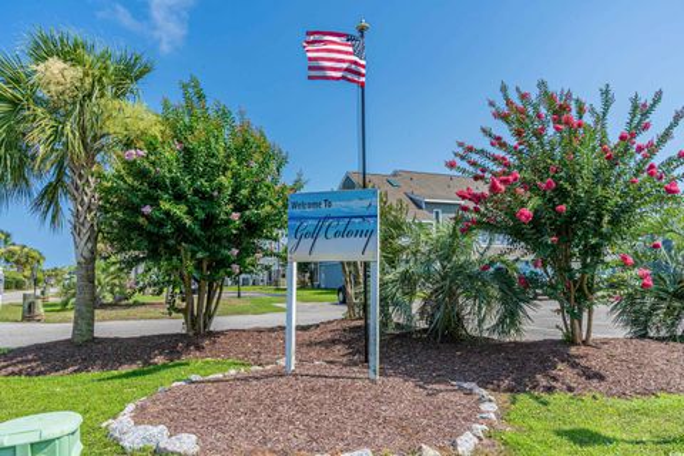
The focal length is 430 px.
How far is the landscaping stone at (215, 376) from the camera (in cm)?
501.6
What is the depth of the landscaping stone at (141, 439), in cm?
327.3
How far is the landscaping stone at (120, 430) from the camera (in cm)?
352.7
